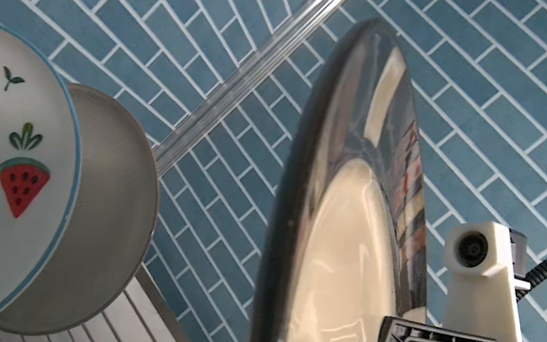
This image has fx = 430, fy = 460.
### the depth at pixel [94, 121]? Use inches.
14.5 in

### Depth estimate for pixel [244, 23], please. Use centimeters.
78.2 cm

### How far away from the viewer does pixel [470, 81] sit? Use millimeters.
750 mm

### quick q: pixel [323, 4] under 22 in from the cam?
No

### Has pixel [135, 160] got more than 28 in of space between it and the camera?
No

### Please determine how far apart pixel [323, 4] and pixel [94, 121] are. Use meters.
0.579 m

